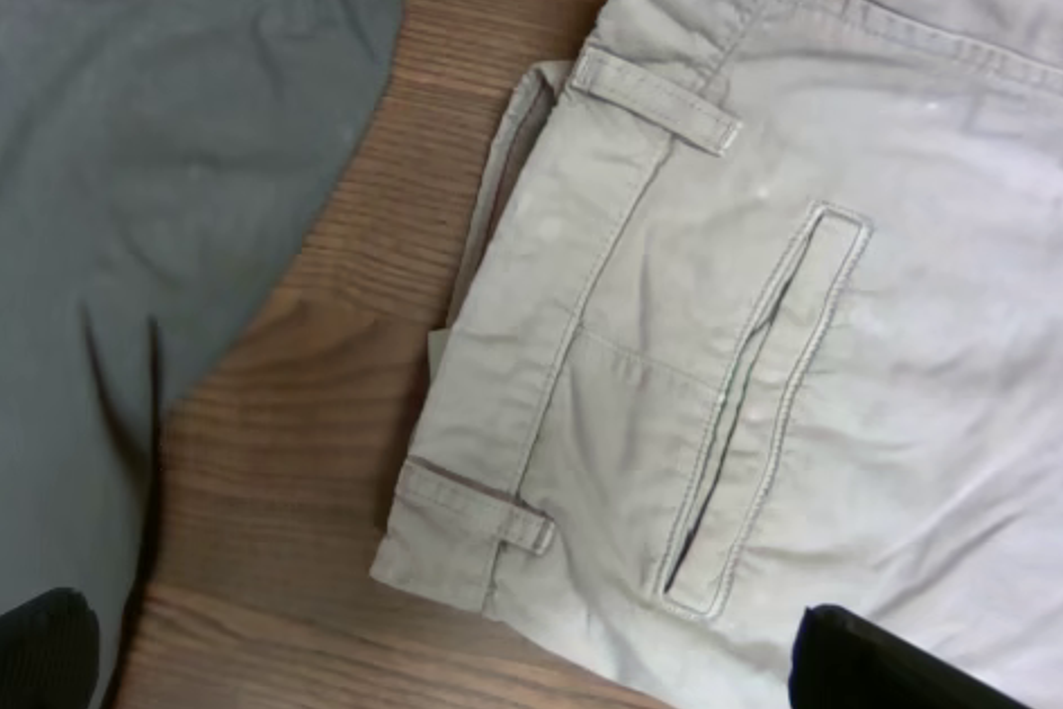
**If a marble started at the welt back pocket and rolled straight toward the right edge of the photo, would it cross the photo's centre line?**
no

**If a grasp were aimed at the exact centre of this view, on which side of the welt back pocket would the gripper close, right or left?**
left

